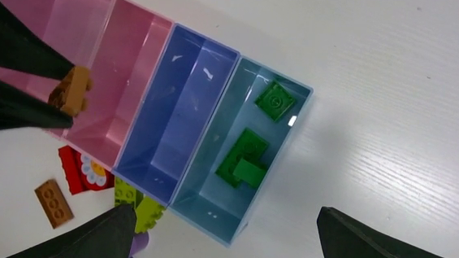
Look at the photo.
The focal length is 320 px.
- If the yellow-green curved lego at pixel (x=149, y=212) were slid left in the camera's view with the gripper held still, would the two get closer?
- no
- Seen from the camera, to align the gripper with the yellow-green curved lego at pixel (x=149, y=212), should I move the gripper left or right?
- left
